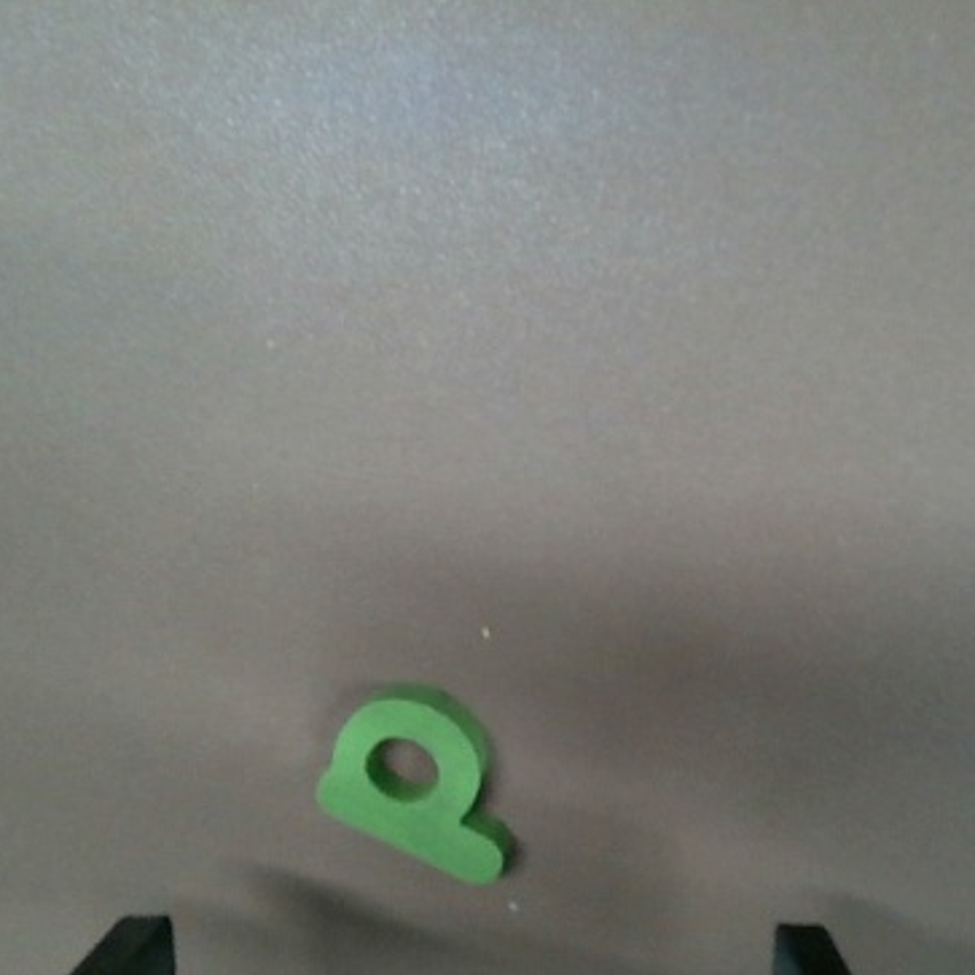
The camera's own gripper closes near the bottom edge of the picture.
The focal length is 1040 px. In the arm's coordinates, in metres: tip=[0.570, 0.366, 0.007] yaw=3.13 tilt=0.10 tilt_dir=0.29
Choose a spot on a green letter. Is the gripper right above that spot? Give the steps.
Green letter: pixel (414, 782)
Going straight down, the gripper lands at: (494, 913)
Error right in the image: about -0.012 m
Error up in the image: about 0.024 m
Image right, in the arm's axes = (cos(yaw), sin(yaw)) = (cos(3.13), sin(3.13)) = (-1.000, 0.012)
Image up, in the arm's axes = (-sin(yaw), cos(yaw)) = (-0.012, -1.000)
Move = error right * image right + error up * image up = -0.012 * (-1.000, 0.012) + 0.024 * (-0.012, -1.000) = (0.012, -0.024) m
New position = tip + move = (0.570, 0.366) + (0.012, -0.024) = (0.582, 0.342) m
Distance to move = sqrt(0.012^2 + (-0.024)^2) = 0.027 m
Lined up (within 0.02 m)? 0.027 >= 0.02, so no
